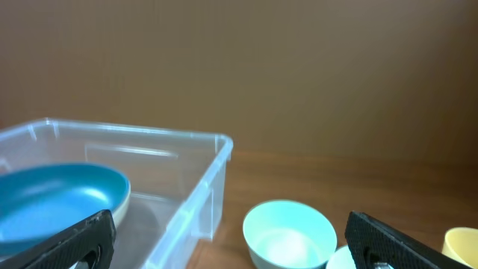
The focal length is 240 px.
Prompt: Does the TCP fall short of the white bowl located at x=289, y=232 after 0.41 metres along its heading? Answer yes or no.
Response: no

Prompt: Along the gripper's pointing direction, would the yellow cup lie beyond a 0.3 metres advance? Answer yes or no.
Response: no

Prompt: Q: in the gripper frame, how should the end effector translate to align with the white bowl located at x=289, y=232? No need to be exact. Answer in a sentence.
Response: The alignment correction needed for the white bowl located at x=289, y=232 in the gripper's frame is 0.08 metres to the right and 0.22 metres down.

